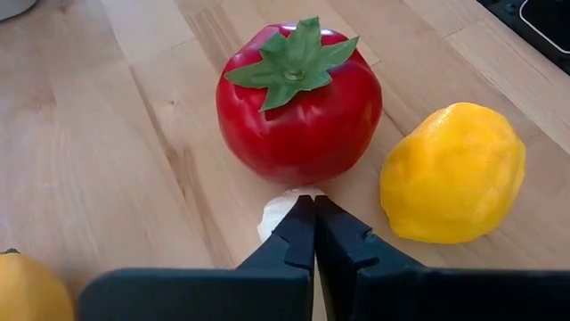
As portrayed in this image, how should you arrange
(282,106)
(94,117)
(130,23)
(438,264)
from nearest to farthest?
(282,106)
(438,264)
(94,117)
(130,23)

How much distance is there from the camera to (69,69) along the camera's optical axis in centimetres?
18.4

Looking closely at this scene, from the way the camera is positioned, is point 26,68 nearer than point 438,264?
No

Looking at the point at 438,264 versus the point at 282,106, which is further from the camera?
the point at 438,264

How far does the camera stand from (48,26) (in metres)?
0.200

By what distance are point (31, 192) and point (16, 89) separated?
0.075m

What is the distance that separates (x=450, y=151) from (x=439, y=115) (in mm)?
19

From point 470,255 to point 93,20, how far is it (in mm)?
273

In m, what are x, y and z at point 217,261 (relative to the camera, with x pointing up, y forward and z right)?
(-0.046, 0.135, -0.033)

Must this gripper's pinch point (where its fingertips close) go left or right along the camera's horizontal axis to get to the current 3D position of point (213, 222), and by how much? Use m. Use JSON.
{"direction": "left", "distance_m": 0.047}

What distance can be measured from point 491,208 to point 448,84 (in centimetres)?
9.6

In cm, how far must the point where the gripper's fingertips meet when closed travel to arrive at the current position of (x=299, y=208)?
1.9

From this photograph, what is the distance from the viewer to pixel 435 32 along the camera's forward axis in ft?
0.622

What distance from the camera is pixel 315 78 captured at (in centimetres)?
9.5

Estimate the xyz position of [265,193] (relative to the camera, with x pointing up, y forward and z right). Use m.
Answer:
(-0.016, 0.148, -0.011)

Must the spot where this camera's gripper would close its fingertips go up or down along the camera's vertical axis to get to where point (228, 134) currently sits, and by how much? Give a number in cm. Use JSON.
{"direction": "up", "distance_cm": 3.0}

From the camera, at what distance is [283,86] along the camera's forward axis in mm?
98

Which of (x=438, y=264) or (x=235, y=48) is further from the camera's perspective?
(x=235, y=48)

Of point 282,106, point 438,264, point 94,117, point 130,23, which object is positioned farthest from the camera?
point 130,23

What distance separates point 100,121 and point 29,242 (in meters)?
0.071

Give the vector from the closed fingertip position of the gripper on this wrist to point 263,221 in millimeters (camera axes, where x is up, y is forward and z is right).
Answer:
(-7, 21, -21)

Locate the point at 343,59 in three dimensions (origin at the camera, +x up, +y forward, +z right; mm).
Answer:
(35, 98, 19)

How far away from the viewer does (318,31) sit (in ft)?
0.345

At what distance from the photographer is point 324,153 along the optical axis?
105 mm

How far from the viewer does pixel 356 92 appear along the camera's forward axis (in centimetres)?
10.0

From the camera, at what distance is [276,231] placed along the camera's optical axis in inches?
2.99

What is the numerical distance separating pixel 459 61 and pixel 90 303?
21.1 cm
